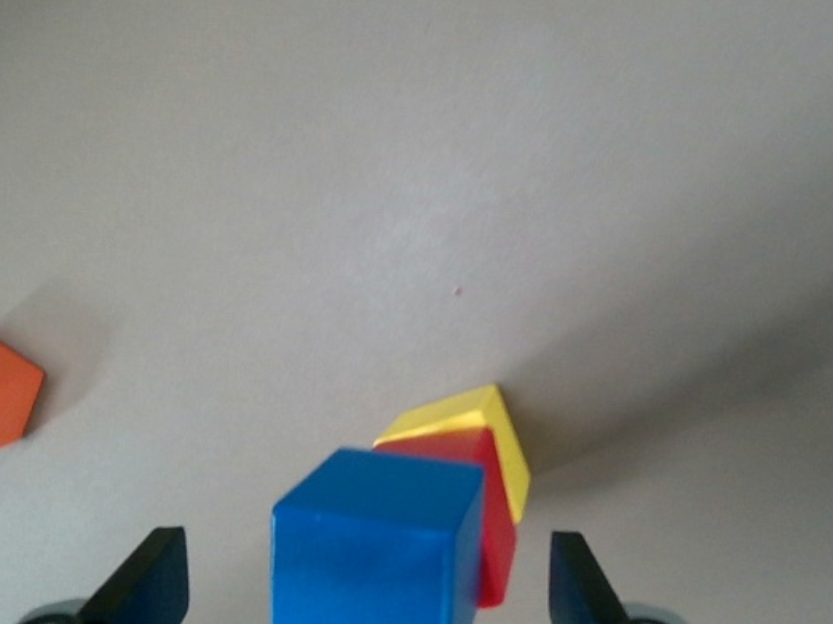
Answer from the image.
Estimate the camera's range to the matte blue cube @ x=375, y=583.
I'd say 14.9 cm.
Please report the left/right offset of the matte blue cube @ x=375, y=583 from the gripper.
About 0.1 cm right.
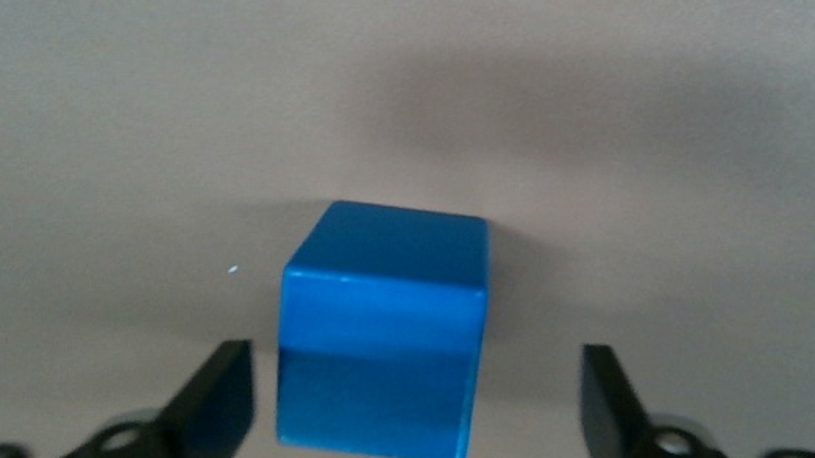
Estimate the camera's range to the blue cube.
I'd say 14.0 cm.
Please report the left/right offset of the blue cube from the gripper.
About 0.9 cm left.
